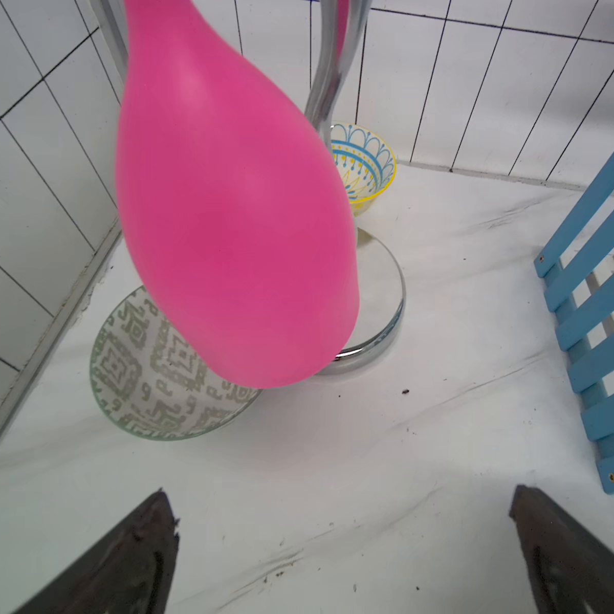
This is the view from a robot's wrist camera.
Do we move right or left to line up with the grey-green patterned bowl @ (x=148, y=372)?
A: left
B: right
A: left
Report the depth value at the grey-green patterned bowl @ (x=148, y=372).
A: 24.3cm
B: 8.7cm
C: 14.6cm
A: 24.3cm
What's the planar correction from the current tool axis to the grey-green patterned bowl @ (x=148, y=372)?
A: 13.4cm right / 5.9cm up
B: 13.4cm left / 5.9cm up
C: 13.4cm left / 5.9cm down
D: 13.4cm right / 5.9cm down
C: 13.4cm left / 5.9cm down
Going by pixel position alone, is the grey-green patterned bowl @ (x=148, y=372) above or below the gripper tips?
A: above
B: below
A: above
